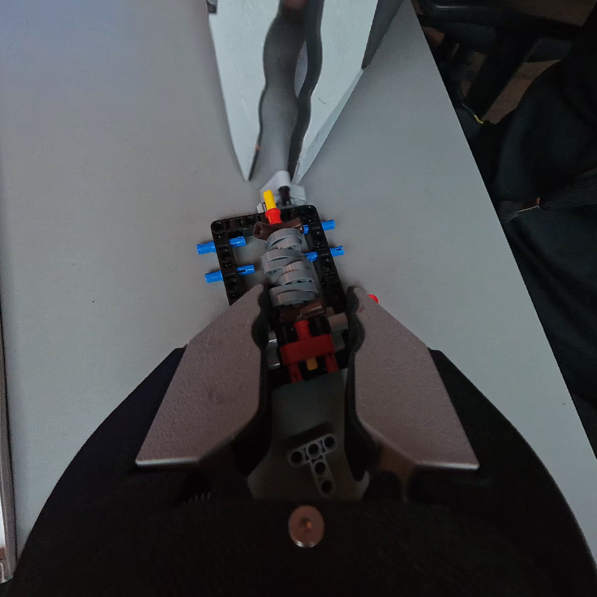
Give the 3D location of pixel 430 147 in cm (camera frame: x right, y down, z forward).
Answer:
(9.2, -10.3, 21.1)

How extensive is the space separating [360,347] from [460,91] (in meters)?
1.314

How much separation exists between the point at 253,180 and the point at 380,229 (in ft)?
0.261

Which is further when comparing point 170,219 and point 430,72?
point 430,72

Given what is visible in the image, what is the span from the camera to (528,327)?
0.584 feet

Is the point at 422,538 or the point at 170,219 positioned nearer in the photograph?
the point at 422,538

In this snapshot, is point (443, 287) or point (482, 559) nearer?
point (482, 559)

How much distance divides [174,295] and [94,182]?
71mm

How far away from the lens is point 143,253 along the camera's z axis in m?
0.152

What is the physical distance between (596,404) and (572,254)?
0.169 metres

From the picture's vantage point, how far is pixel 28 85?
0.170 m

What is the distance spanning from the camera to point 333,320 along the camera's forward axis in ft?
0.422

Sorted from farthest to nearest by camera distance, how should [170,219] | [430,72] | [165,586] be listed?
[430,72] > [170,219] > [165,586]

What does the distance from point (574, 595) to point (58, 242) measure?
0.652 ft

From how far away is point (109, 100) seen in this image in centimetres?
17.6

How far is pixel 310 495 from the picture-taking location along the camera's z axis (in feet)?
0.423

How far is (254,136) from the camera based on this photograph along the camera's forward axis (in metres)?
0.151

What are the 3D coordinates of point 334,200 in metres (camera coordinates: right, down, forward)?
(0.022, -0.058, 0.183)

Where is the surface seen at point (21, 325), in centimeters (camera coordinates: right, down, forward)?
(-11.8, 1.2, 13.2)

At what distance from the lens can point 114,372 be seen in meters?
0.132

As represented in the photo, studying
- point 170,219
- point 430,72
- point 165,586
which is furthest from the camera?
point 430,72

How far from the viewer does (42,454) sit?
0.118 meters

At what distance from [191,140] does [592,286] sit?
0.281 meters
